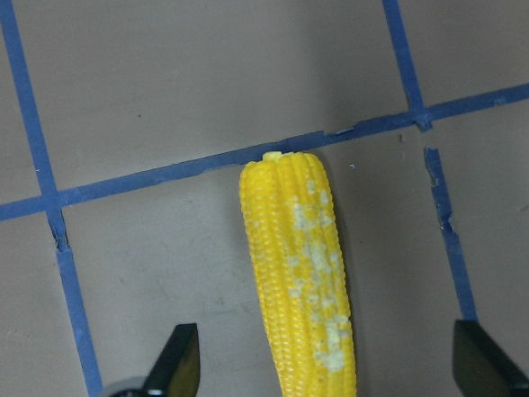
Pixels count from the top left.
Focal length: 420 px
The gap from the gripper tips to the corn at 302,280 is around 6.0 cm.
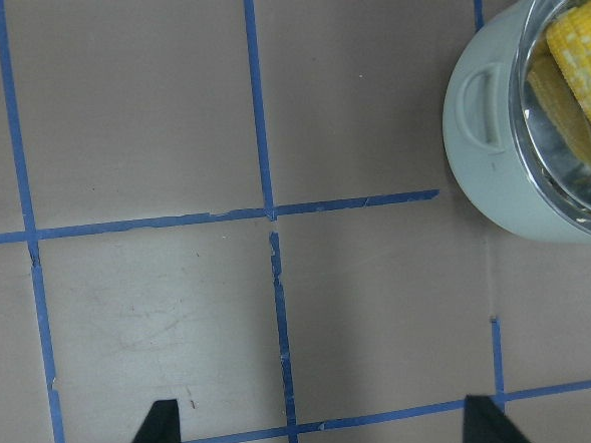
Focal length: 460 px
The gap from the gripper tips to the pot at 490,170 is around 32.8 cm.
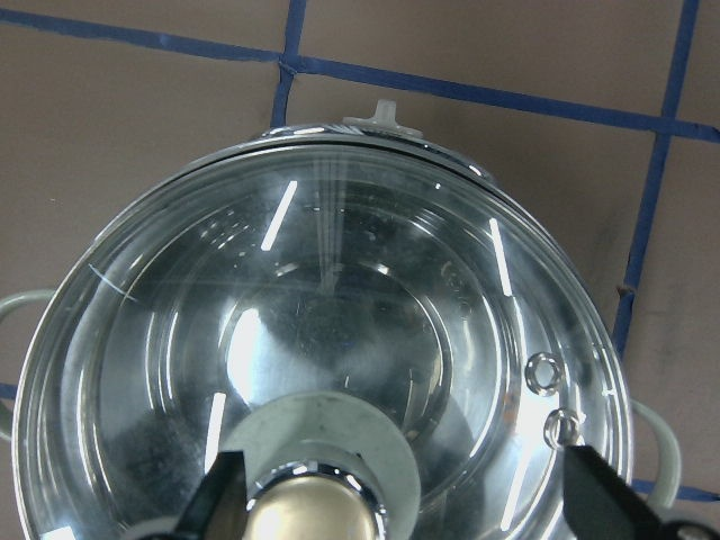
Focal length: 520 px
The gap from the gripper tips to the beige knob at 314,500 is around 2.9 cm.
